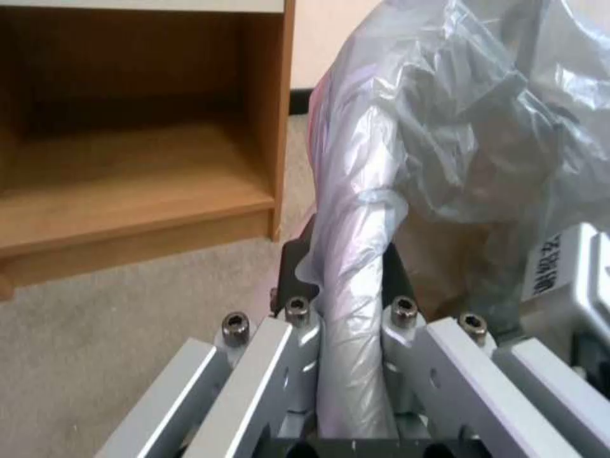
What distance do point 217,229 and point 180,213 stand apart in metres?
0.063

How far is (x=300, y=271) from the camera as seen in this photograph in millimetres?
119

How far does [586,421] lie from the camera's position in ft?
0.204

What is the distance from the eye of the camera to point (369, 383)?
0.090 metres

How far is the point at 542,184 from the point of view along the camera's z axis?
0.440ft

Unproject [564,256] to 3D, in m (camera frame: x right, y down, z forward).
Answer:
(0.103, 0.008, 0.122)

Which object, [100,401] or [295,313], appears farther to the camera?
[100,401]

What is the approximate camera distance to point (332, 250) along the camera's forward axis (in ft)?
0.344

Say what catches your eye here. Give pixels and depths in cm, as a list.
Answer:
- small label [549,266]: 12.7 cm
- bag [356,209]: 10.4 cm

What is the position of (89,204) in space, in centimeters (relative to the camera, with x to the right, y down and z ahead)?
(-30.6, -2.6, 43.6)

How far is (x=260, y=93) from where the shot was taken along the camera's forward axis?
1.647 feet

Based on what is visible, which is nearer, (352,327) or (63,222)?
(352,327)

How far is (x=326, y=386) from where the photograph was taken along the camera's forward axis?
0.309 feet

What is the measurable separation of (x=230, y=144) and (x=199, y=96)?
0.157 m

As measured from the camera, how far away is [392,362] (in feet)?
0.309

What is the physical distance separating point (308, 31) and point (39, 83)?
53.4cm

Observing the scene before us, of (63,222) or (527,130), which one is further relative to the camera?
(63,222)

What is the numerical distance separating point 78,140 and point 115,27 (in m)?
0.171
